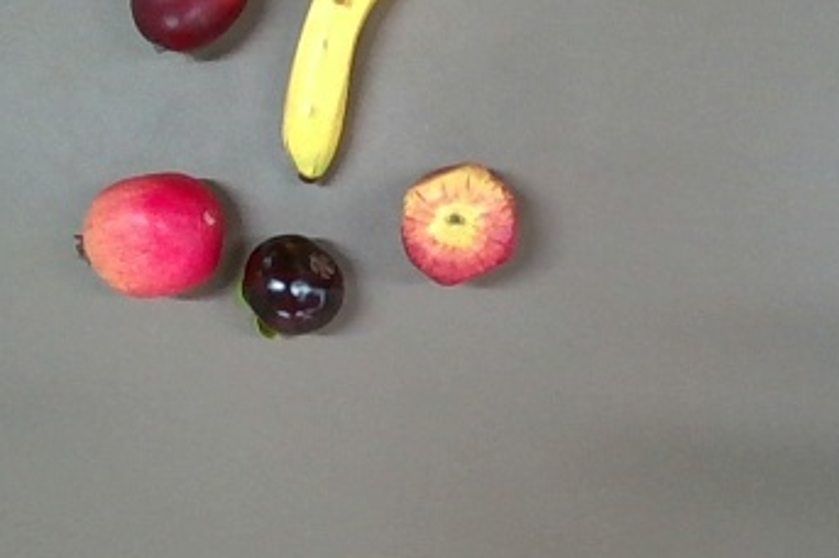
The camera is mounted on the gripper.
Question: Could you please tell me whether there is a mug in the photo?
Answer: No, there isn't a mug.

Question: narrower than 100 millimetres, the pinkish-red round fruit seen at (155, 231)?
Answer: Yes

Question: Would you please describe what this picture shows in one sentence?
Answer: Several pieces of fruit, including a banana, a red and yellow apple, a pinkish-red fruit and dark round fruits, are spread out on a plain grey surface.

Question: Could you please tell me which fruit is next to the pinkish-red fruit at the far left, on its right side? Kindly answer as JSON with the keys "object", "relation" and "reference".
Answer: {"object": "dark purple round fruit", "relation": "next to, on the right", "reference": "pinkish-red fruit"}

